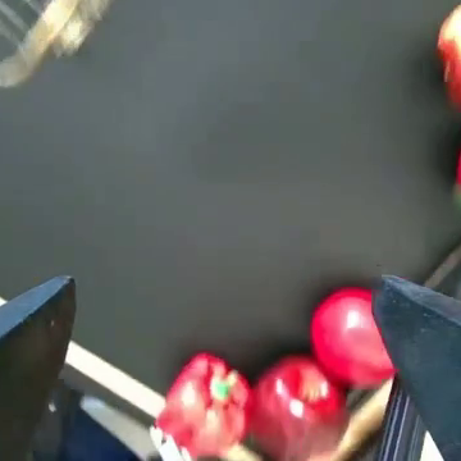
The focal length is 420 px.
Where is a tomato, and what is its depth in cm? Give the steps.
Location: (346, 339)
Edges: (333, 293), (361, 386)
Apparent size = sqrt((361 - 333)^2 + (386 - 293)^2) = 97 px
True size ≈ 7.9 cm
Depth = focal length * true size / apparent size = 420 * 7.9 / 97 = 34.2 cm
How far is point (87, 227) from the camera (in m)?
0.360
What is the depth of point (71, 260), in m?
0.373
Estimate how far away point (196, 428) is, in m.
0.357
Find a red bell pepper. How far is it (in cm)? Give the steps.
Location: (204, 416)
Edges: (174, 384), (243, 436)
Apparent size = sqrt((243 - 174)^2 + (436 - 384)^2) = 86 px
True size ≈ 7.3 cm
Depth = focal length * true size / apparent size = 420 * 7.3 / 86 = 35.7 cm
